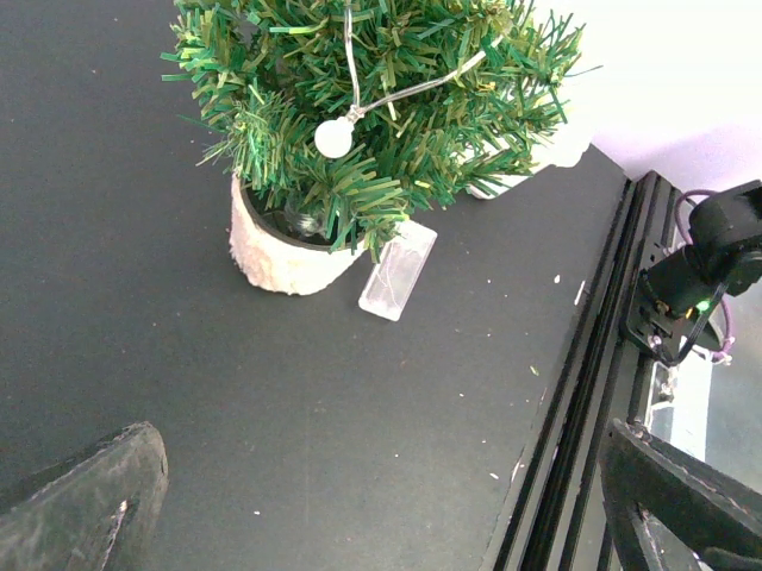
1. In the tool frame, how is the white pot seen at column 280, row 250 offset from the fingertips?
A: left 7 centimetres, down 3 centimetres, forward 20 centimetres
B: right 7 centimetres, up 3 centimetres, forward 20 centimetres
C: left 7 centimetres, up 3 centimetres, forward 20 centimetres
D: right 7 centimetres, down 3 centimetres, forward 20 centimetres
A
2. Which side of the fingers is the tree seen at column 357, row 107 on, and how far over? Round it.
left 1 centimetre
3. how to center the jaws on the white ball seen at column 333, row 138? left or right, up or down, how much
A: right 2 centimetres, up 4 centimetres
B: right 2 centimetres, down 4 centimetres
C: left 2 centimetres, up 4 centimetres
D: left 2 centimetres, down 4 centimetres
C
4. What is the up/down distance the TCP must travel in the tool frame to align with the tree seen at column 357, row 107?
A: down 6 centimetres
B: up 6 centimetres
B
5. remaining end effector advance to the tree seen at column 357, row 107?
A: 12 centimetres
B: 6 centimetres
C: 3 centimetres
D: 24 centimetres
A
